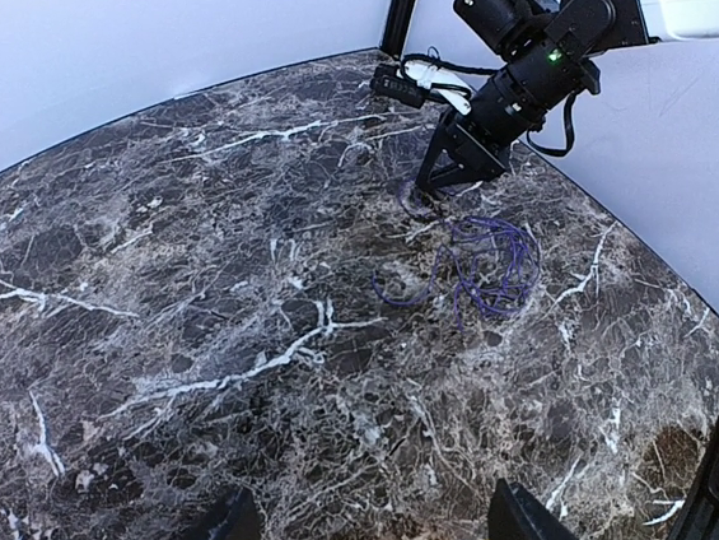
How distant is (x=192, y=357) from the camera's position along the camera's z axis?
0.299 meters

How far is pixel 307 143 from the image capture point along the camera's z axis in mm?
473

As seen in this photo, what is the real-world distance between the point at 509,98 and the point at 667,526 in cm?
38.9

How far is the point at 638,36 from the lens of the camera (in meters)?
0.230

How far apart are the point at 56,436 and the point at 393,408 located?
245 mm

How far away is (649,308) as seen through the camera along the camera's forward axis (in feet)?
1.330

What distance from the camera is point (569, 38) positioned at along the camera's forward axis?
10.63 inches

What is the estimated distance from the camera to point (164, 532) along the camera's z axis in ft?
0.721

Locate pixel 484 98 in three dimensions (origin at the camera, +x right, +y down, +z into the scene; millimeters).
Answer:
(109, -150, 352)

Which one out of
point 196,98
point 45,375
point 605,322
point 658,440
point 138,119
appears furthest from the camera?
point 196,98

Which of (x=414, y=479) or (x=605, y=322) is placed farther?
(x=605, y=322)

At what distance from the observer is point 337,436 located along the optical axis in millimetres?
282

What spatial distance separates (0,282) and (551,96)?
0.504 m

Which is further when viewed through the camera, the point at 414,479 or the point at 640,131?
the point at 640,131

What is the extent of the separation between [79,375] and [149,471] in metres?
0.093

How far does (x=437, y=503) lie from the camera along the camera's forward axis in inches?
10.27

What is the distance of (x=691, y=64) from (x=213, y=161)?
0.575 m

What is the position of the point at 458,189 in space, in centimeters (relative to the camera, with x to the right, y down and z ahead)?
(10.9, -8.9, 46.6)

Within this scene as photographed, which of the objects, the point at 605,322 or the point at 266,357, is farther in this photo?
the point at 605,322

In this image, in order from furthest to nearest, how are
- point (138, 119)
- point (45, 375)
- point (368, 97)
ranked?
1. point (368, 97)
2. point (138, 119)
3. point (45, 375)

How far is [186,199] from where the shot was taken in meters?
0.393

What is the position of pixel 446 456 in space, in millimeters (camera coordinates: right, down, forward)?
(60, 130, 283)

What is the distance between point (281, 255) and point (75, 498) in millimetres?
253
